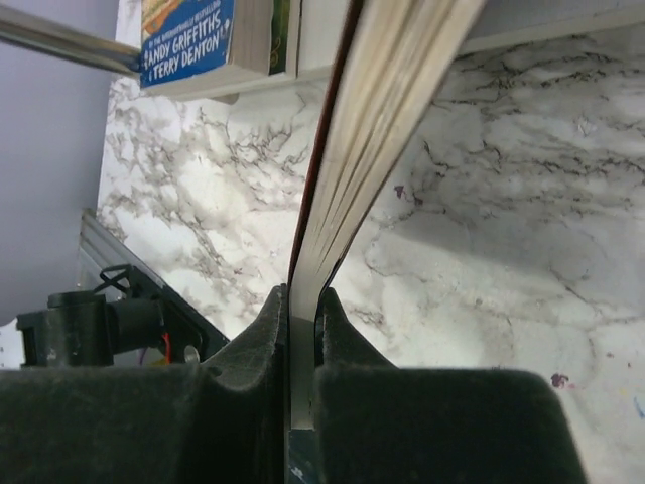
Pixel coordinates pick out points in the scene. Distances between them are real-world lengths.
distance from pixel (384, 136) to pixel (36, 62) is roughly 655 millimeters
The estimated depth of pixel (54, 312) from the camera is 394 millimeters.
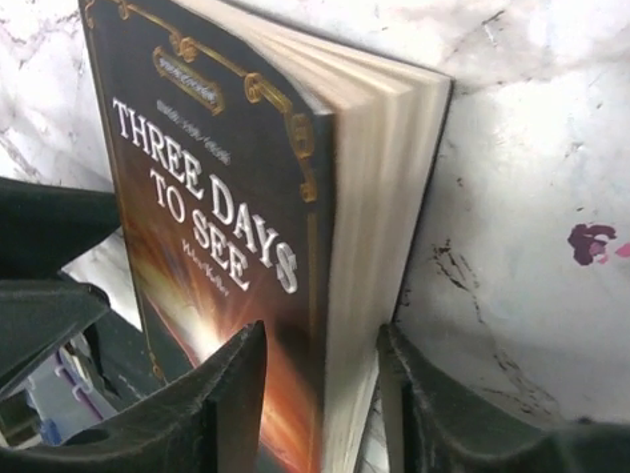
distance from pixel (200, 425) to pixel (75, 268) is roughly 302 millimeters
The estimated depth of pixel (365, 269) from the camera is 125 millimeters.
